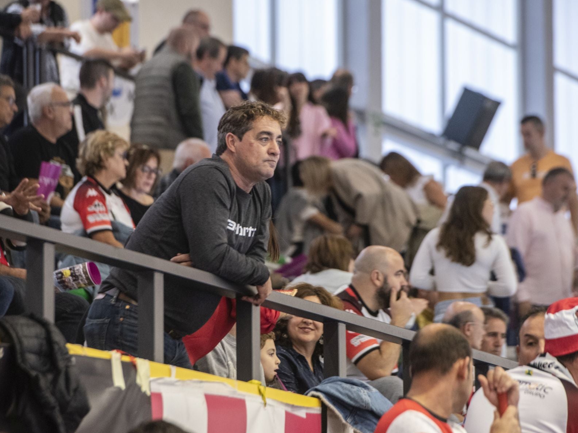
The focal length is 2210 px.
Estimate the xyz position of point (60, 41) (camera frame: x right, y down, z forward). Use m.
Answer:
(-1.75, -1.34, 16.86)

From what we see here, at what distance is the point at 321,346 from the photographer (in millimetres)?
10016

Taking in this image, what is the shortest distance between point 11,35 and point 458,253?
4.09 metres

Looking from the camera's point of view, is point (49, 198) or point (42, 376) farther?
point (49, 198)

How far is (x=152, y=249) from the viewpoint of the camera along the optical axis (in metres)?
7.56

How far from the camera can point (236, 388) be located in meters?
7.54

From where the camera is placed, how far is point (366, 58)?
2961 centimetres

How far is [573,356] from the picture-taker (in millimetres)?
8400

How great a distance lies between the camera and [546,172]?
66.8 ft

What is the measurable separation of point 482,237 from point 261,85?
4.25 m

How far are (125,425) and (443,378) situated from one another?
1.00 metres

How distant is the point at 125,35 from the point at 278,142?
14280 mm

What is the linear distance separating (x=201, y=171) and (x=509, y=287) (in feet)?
21.6

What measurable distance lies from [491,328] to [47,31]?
5.57 metres

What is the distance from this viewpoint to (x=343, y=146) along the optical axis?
2044cm

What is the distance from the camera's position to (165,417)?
22.8ft

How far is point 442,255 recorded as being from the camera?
45.0 feet

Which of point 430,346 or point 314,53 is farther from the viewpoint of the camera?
point 314,53

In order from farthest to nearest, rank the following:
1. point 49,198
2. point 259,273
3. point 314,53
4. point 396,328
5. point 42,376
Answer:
1. point 314,53
2. point 49,198
3. point 396,328
4. point 259,273
5. point 42,376

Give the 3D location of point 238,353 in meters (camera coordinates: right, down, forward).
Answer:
(-0.18, 0.49, 7.94)

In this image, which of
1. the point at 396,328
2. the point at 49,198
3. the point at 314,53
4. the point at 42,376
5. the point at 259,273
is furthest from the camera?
the point at 314,53

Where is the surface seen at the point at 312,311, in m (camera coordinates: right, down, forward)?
(0.09, 0.35, 8.22)

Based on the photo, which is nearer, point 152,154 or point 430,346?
point 430,346
